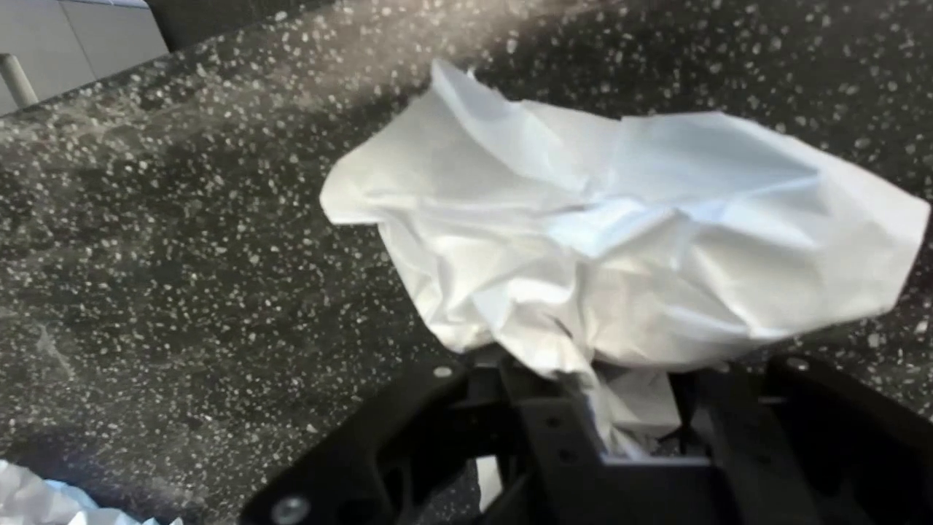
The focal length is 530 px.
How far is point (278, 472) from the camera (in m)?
0.090
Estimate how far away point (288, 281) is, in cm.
18.2
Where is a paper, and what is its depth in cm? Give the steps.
Location: (639, 243)
Edges: (364, 143), (794, 334)
Size in pixels = sqrt((794 - 364)**2 + (334 - 143)**2) = 471 px
Real size ~ 11.9 cm
Depth = focal length * real size / size in pixels = 530 * 11.9 / 471 = 13.4 cm
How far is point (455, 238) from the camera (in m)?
0.144
